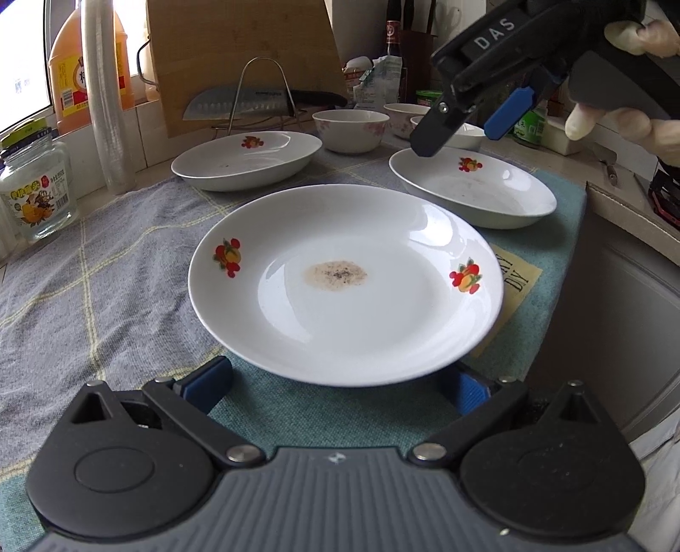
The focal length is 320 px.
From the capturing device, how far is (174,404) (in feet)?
0.26

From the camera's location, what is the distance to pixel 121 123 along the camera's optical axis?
1.022 ft

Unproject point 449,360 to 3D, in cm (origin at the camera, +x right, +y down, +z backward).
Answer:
(4.5, 3.0, -11.9)

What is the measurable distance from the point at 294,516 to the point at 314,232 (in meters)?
0.21

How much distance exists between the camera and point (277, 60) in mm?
431

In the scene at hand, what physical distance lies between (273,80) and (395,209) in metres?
0.37

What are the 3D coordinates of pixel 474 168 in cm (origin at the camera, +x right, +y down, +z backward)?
(17.2, -14.7, -35.3)

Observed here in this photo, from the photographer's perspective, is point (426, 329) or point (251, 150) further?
point (251, 150)

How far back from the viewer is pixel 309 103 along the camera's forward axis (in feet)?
1.58

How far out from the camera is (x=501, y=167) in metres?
0.34

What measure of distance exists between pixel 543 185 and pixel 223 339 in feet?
1.14

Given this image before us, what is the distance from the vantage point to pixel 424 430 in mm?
126

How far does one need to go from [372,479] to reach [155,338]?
0.515 ft

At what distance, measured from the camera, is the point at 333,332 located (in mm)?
166

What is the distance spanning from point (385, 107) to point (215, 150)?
0.29 meters

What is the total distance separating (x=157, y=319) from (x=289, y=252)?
0.10m

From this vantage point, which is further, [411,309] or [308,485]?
[411,309]

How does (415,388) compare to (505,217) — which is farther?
(505,217)

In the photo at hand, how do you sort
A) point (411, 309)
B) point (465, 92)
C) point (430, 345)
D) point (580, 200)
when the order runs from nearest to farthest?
point (465, 92), point (430, 345), point (411, 309), point (580, 200)

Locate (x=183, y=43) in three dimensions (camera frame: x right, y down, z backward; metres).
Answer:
(-0.225, -0.355, -0.323)

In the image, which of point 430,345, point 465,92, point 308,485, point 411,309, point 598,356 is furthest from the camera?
point 598,356

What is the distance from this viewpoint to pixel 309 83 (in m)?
0.48

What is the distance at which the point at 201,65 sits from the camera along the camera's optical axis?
354mm
